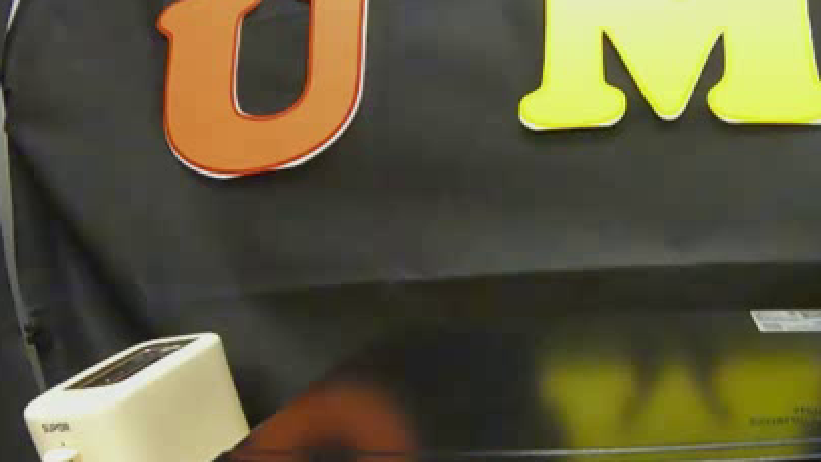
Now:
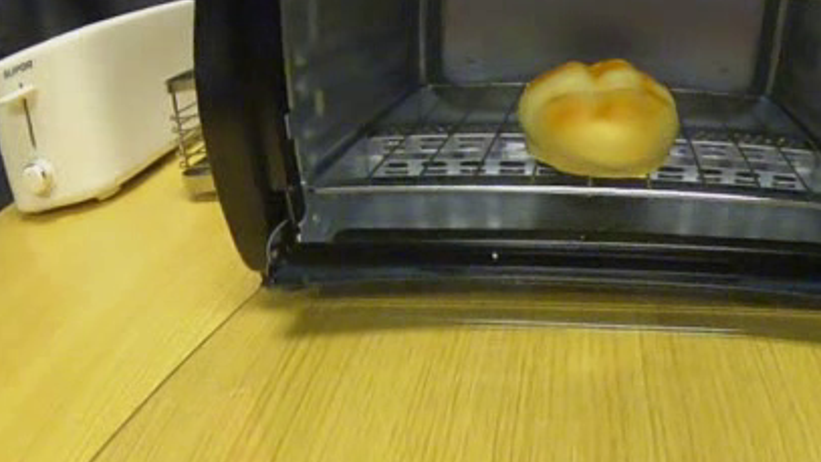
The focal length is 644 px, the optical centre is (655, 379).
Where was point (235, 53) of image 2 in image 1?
out of view
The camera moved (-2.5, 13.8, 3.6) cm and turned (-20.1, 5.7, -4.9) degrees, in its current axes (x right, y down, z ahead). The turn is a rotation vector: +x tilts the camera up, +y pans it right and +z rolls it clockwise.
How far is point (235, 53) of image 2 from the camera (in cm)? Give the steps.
Match in image 1: out of view, so can't triangulate
Depth by eye ≈ 17.1 cm
